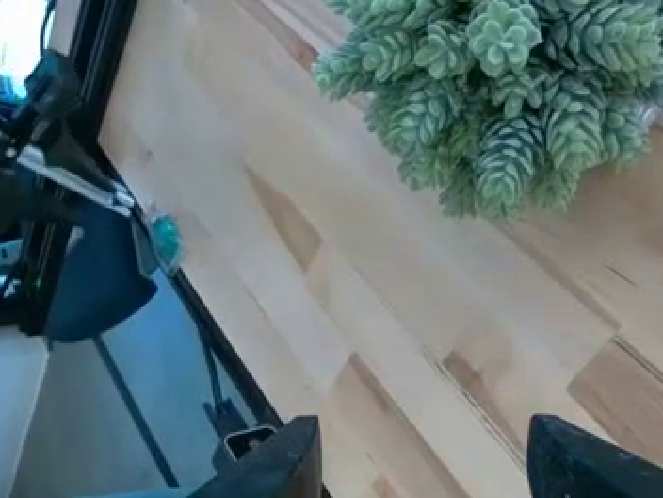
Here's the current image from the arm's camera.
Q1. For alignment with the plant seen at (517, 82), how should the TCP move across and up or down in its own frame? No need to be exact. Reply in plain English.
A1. Just 0.03 metres to the right and 0.06 metres up.

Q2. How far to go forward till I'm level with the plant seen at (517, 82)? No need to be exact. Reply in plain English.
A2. 0.11 metres forward.

